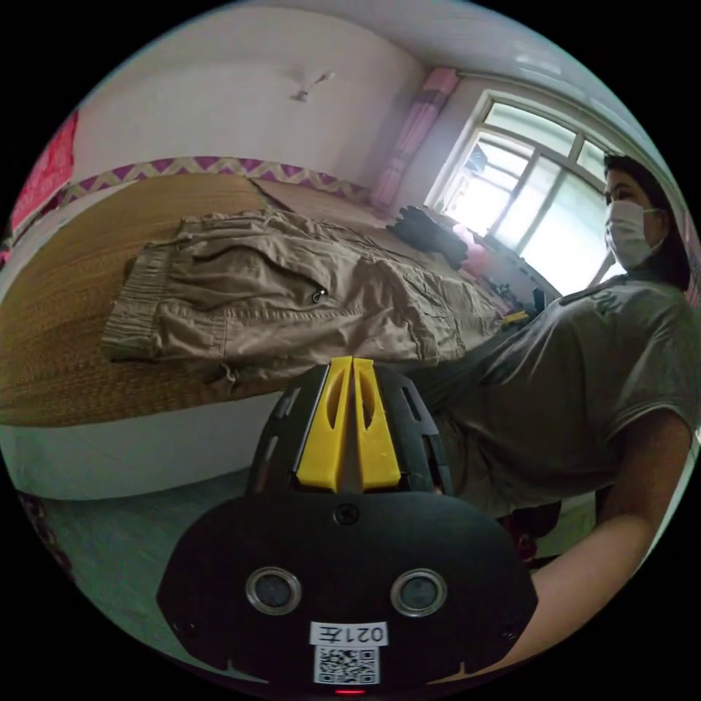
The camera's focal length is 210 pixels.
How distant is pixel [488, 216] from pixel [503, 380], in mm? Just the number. 2064
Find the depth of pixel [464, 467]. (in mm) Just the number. 364
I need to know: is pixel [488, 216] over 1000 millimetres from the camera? Yes.
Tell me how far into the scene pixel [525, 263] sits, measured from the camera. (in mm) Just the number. 1350
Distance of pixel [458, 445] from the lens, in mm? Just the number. 406
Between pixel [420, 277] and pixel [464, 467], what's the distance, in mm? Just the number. 464
